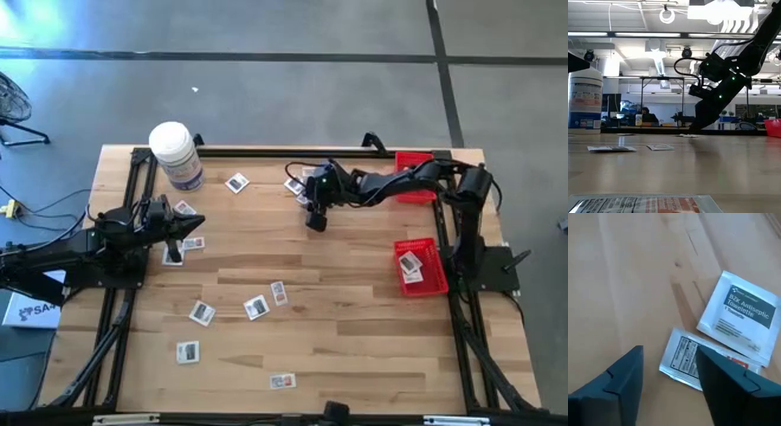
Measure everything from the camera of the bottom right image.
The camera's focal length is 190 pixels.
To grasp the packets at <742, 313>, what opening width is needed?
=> The packets at <742, 313> is roughly 5.5cm across.
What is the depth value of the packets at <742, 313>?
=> Along the camera's viewing axis, the packets at <742, 313> is 14.0cm out.
